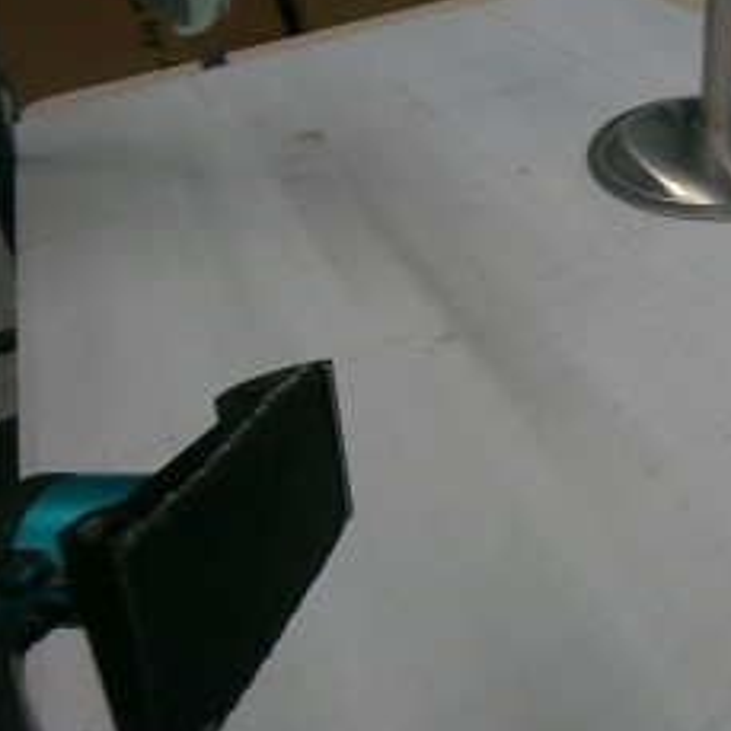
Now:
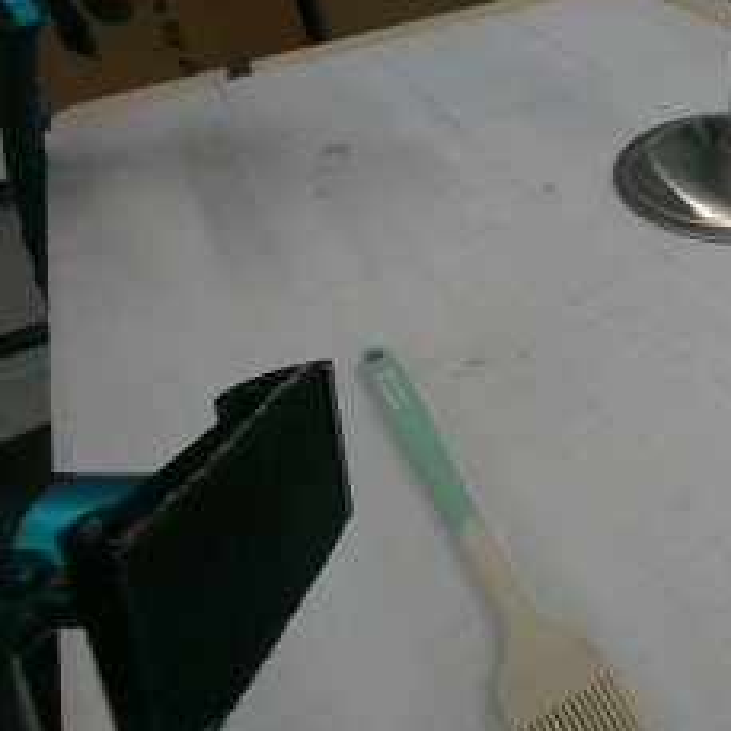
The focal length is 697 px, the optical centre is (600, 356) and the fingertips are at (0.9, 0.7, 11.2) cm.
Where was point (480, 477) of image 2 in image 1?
[452, 448]
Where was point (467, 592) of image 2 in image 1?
[437, 558]
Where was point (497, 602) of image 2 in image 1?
[467, 568]
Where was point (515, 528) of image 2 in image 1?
[486, 496]
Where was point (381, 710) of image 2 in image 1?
[349, 673]
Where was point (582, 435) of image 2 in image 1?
[553, 406]
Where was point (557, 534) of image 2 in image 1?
[527, 501]
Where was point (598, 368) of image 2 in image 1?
[570, 341]
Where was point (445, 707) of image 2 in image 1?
[414, 668]
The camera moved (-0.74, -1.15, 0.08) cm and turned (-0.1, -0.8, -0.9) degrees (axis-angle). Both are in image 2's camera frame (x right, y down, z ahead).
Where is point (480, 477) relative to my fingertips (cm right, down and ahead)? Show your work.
Match in image 1: (452, 448)
Lens distortion: small
Without the rotation = (452, 448) rotated by (0.1, 0.8, 0.9) degrees = (461, 444)
Parallax in y = 444 - 477 = -33 px
Pixels from centre = 444 - 356 = 88 px
Depth = (focal length * move down - pixels from centre * move ahead) / parallax = (697 * (-1.15) - 88 * 0.08) / (-33) = (-801.55 - 7.04) / (-33) = -808.59 / (-33) = 24.5 cm
Right of the camera = (x - centre x) * depth / focal length = (480 - 600) * 24.5 / 697 = -4.2 cm
Down from the camera = (y - centre y) * depth / focal length = (477 - 356) * 24.5 / 697 = 4.3 cm
Offset = (right, down, depth) - fingertips = (-4.2, 4.3, 24.5) - (0.9, 0.7, 11.2) = (-5.1, 3.6, 13.3) cm
If I closed now, would that point be between the fingertips? no
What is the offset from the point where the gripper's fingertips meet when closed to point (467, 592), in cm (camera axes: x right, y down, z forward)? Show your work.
Match in image 1: (437, 558)
Lens distortion: small
Without the rotation = (437, 558) rotated by (0.1, 0.8, 0.9) degrees = (444, 554)
Parallax in y = 554 - 592 = -38 px
Pixels from centre = 554 - 356 = 198 px
Depth = (focal length * move down - pixels from centre * move ahead) / parallax = (697 * (-1.15) - 198 * 0.08) / (-38) = (-801.55 - 15.84) / (-38) = -817.39 / (-38) = 21.5 cm
Right of the camera = (x - centre x) * depth / focal length = (467 - 600) * 21.5 / 697 = -4.1 cm
Down from the camera = (y - centre y) * depth / focal length = (592 - 356) * 21.5 / 697 = 7.3 cm
Offset = (right, down, depth) - fingertips = (-4.1, 7.3, 21.5) - (0.9, 0.7, 11.2) = (-5.0, 6.6, 10.3) cm
If I closed now, would that point be between the fingertips? no
